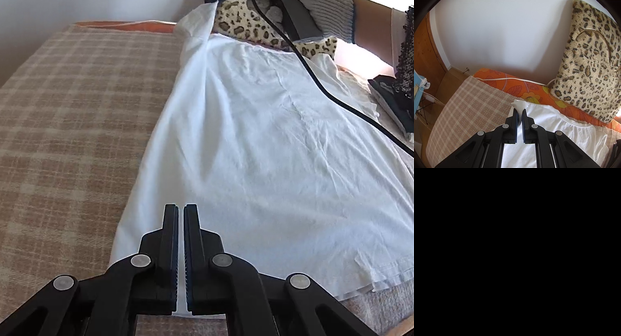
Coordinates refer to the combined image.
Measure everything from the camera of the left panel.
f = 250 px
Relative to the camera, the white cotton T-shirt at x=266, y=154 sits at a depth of 0.256 m.
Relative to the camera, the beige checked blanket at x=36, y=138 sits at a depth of 0.202 m.
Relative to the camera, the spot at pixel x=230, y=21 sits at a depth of 0.521 m.
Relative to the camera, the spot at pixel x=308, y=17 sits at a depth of 0.224 m.
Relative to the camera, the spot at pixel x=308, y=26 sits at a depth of 0.230 m.
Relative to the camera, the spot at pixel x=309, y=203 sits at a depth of 0.220 m.
